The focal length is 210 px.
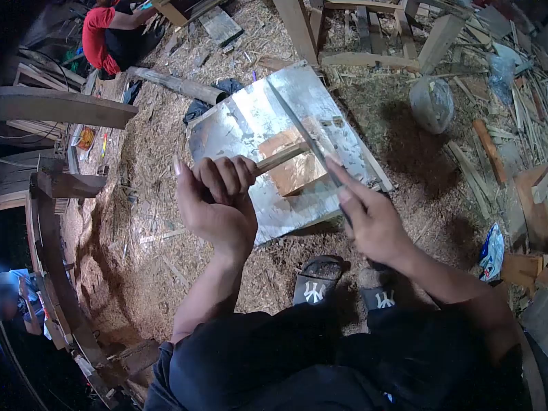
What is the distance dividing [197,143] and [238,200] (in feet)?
0.894

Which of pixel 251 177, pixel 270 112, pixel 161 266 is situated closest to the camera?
pixel 251 177

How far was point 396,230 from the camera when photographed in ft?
0.735

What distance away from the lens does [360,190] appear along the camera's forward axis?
25.4 centimetres

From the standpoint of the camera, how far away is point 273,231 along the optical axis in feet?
1.253

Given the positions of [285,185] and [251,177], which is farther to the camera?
[285,185]

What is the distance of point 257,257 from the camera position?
0.609 metres

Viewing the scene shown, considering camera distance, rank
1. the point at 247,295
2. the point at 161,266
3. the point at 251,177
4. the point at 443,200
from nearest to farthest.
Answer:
the point at 251,177 → the point at 443,200 → the point at 247,295 → the point at 161,266

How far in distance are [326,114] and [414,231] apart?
37.5cm

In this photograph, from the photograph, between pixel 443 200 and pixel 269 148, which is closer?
pixel 269 148

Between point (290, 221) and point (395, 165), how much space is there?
12.85 inches

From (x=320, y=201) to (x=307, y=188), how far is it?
3.1 centimetres

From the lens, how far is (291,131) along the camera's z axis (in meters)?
0.345

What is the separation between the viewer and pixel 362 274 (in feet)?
1.580

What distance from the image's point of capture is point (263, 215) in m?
0.388

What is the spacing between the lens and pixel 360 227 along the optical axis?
0.782ft

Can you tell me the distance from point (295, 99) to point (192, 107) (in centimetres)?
47.1

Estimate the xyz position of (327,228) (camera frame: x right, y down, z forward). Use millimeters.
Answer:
(136, 59, 526)

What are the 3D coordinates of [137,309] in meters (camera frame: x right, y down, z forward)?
(-0.705, 0.505, 0.801)

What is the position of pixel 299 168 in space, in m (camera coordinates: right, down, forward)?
(0.040, -0.061, 0.336)

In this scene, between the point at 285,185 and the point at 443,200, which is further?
the point at 443,200

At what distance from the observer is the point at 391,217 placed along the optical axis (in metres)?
0.230

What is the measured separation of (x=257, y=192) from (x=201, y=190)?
7.64 inches
